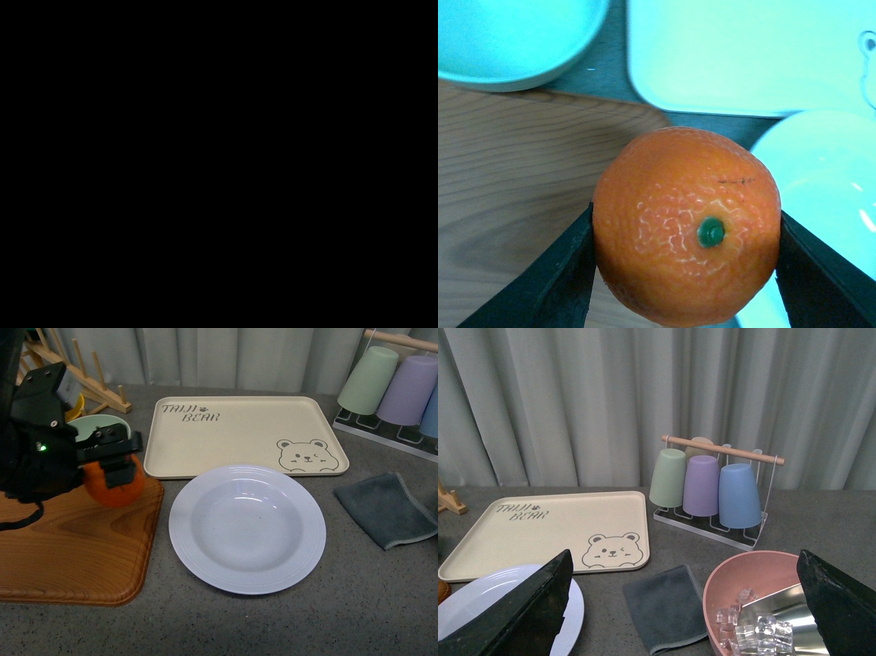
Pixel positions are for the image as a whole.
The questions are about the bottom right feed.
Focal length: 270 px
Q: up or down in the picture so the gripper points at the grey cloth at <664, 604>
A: Down, in the camera frame.
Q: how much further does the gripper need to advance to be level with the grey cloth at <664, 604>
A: That'd be 20.6 centimeters.
